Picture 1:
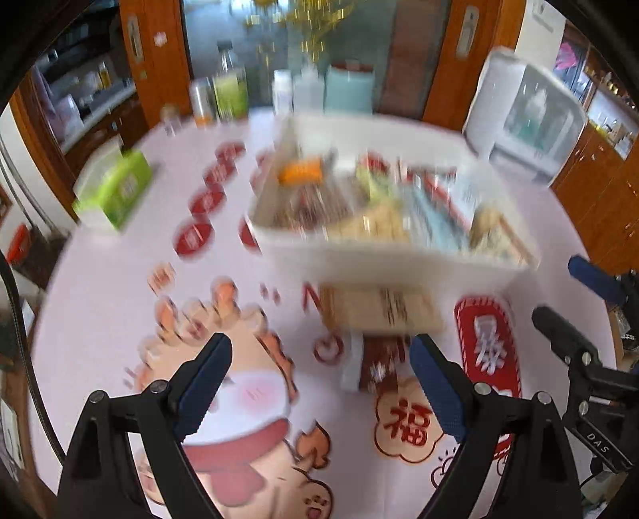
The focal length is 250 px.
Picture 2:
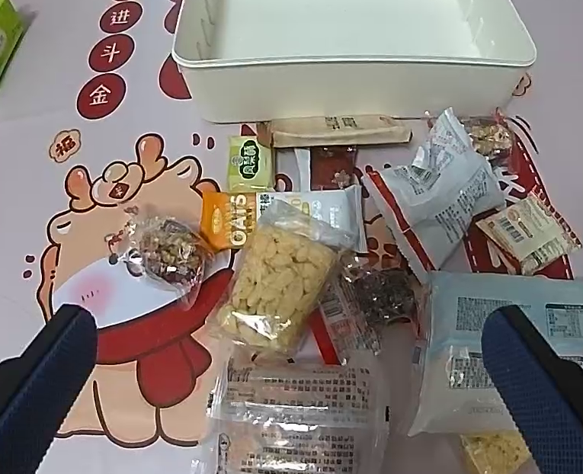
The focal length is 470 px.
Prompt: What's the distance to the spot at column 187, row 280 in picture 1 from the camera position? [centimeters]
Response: In camera coordinates, the spot at column 187, row 280 in picture 1 has a depth of 25.7 centimeters.

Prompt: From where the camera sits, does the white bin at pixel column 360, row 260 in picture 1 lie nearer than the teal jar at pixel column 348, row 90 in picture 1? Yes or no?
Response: yes

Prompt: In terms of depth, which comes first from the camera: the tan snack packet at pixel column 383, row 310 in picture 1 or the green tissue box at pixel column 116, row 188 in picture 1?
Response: Between the tan snack packet at pixel column 383, row 310 in picture 1 and the green tissue box at pixel column 116, row 188 in picture 1, the one closer to the camera is the tan snack packet.

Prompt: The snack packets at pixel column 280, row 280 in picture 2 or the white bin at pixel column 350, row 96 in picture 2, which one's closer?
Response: Between the white bin at pixel column 350, row 96 in picture 2 and the snack packets at pixel column 280, row 280 in picture 2, the one that comes first in depth is the snack packets.

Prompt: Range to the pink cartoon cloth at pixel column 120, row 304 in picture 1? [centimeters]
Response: Along the camera's viewing axis, the pink cartoon cloth at pixel column 120, row 304 in picture 1 is 23.4 centimeters out.

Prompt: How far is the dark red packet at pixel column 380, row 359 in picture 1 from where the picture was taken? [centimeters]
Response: The z-distance from the camera to the dark red packet at pixel column 380, row 359 in picture 1 is 20.8 centimeters.

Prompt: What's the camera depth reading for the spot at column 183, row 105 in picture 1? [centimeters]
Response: The camera sees the spot at column 183, row 105 in picture 1 at a depth of 45.7 centimeters.

